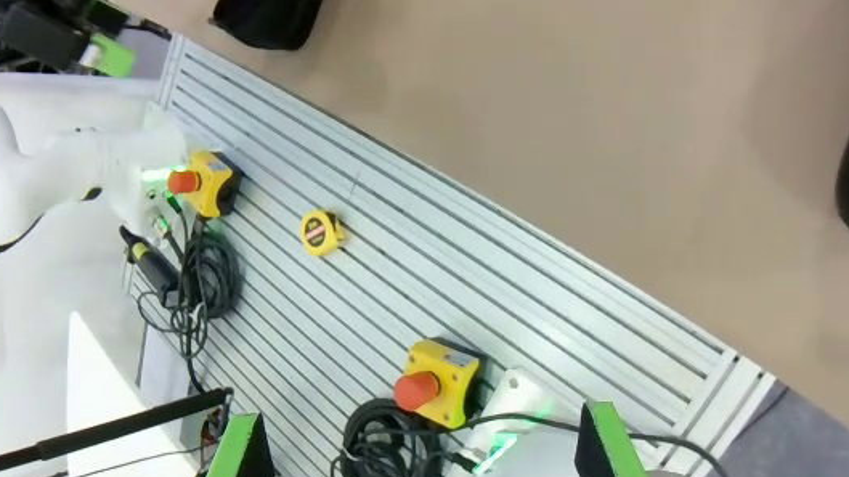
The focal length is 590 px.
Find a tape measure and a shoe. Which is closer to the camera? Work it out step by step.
Tape measure: at (323, 235), depth ~ 76.2 cm
Shoe: at (270, 2), depth ~ 50.6 cm
Compare the depths: 50.6 < 76.2
Closer to the camera: shoe
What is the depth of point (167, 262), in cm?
101.2
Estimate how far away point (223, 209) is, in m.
0.885
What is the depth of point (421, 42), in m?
0.498
